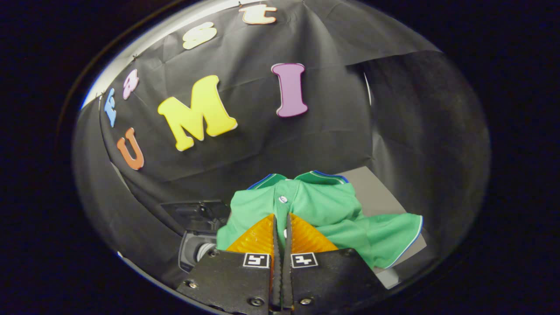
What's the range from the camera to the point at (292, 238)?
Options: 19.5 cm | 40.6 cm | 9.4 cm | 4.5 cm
9.4 cm
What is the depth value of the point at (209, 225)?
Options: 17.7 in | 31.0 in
17.7 in
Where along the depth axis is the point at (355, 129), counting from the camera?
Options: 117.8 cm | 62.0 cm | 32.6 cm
62.0 cm
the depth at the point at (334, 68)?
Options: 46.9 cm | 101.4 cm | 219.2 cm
46.9 cm
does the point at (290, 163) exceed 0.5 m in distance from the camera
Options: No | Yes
Yes
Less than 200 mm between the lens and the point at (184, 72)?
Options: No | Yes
No
